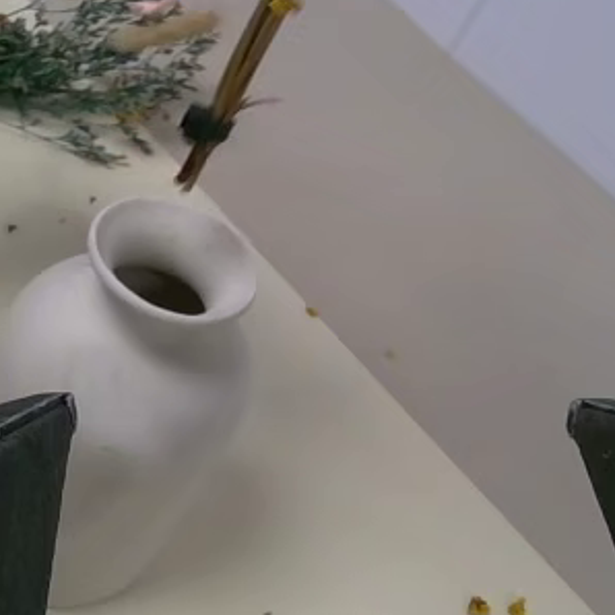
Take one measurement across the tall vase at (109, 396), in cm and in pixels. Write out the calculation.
Actual size ≈ 7.2 cm
Edge pixels: (1, 332), (213, 457)
Size in pixels = √((213 - 1)² + (457 - 332)²) = 246 px
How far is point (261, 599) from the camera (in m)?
0.325
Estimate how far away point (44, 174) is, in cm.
43.6
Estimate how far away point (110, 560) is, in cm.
26.8
